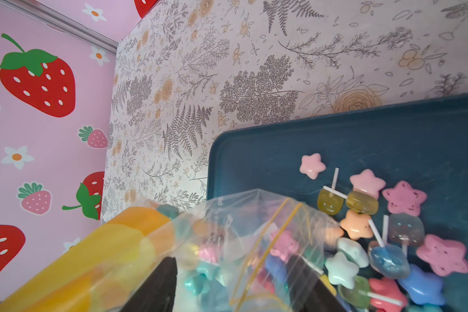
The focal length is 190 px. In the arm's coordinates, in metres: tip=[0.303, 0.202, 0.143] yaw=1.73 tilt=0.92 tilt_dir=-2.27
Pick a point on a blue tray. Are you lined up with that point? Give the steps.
Blue tray: at (432, 143)
Spot straight below the gripper: (316, 233)
Gap right in the image ≈ 0.091 m
Gap up in the image ≈ 0.071 m
Image right, in the arm's axes = (cos(yaw), sin(yaw)) = (cos(1.73), sin(1.73)) = (-0.159, 0.987)
Image up, in the arm's axes = (-sin(yaw), cos(yaw)) = (-0.987, -0.159)
Move = gap right * image right + gap up * image up = 0.091 * (-0.159, 0.987) + 0.071 * (-0.987, -0.159) = (-0.085, 0.079) m
Goal = tip + move = (0.303, 0.202) + (-0.085, 0.079) = (0.218, 0.281) m
Length of the move = sqrt((-0.085)^2 + 0.079^2) = 0.116 m
Lined up (within 0.02 m)? 0.116 >= 0.02, so no
